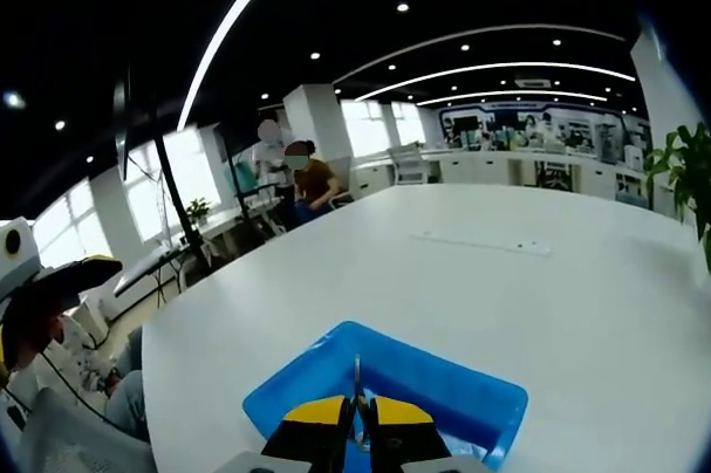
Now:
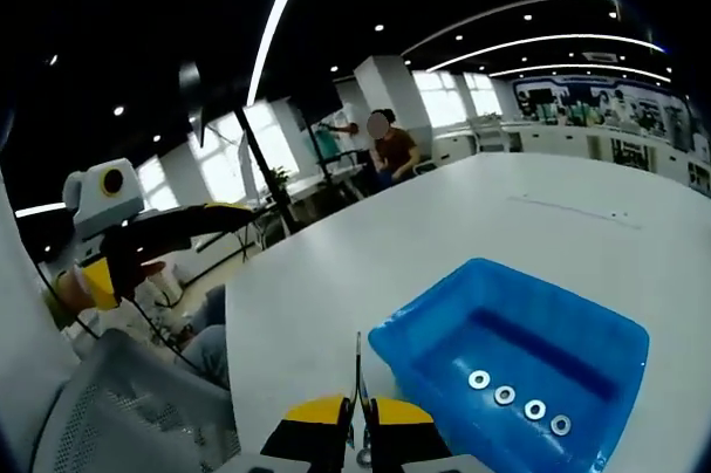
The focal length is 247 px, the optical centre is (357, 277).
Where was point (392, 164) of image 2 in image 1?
[310, 196]
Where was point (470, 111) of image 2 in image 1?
[393, 140]
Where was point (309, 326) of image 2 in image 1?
[209, 381]
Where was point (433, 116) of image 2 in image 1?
[356, 145]
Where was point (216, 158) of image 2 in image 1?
[142, 185]
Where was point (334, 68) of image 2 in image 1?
[265, 95]
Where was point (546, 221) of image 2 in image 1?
[444, 262]
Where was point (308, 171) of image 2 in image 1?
[228, 203]
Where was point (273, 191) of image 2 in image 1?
[187, 231]
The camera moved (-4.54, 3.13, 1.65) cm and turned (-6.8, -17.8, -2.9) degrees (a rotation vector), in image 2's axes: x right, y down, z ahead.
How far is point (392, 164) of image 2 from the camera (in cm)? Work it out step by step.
Match in image 1: (310, 196)
Lens distortion: too large to triangulate
Depth by eye ≈ 195.8 cm
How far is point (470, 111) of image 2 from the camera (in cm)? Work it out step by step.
Match in image 1: (393, 140)
Lens distortion: too large to triangulate
Depth by eye ≈ 442.1 cm
